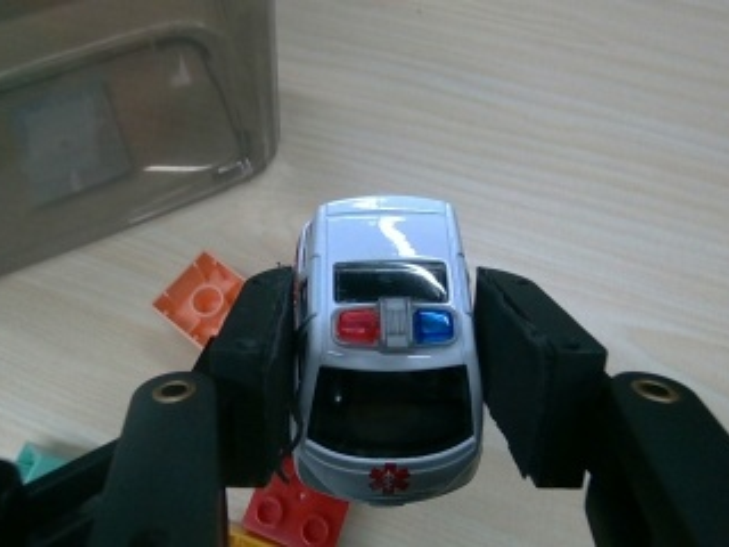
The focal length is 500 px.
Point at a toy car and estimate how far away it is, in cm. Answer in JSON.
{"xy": [388, 377], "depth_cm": 7.9}
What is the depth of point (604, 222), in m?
0.23
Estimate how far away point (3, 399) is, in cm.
19.9
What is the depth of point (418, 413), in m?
0.08
